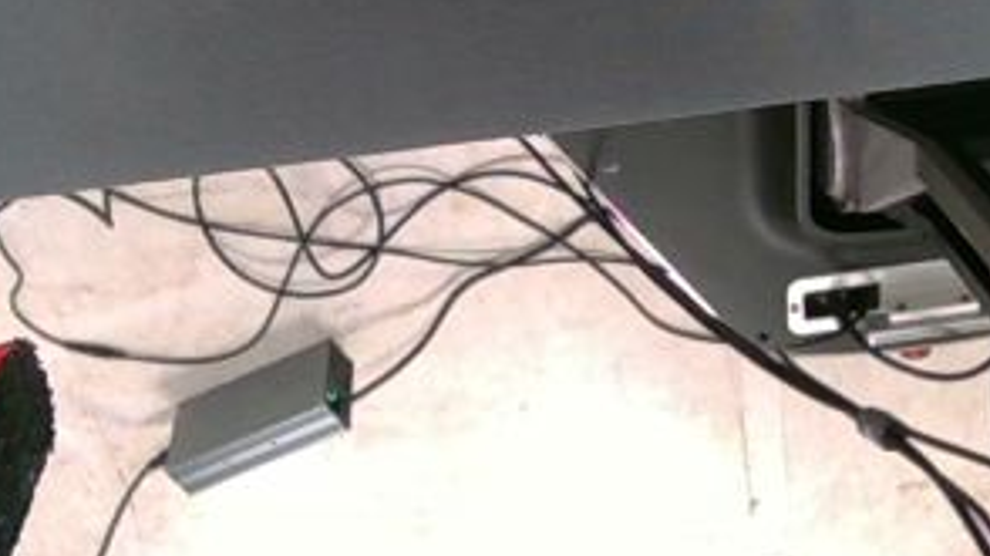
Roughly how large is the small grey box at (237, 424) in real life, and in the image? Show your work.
True span ≈ 21.7 cm
Endpoints: (170, 453), (351, 378)
Apparent span = √((351 − 170)² + (453 − 378)²) = 196 px
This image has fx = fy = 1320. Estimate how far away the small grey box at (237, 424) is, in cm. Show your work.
Depth = focal length × true span ÷ apparent span = 1320 × 21.7 ÷ 196 = 146.1 cm
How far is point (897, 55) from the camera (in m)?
0.22
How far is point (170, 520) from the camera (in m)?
1.58
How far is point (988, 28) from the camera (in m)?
0.22
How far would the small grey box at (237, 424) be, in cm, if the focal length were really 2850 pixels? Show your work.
Depth = focal length × true span ÷ apparent span = 2850 × 21.7 ÷ 196 = 315.5 cm
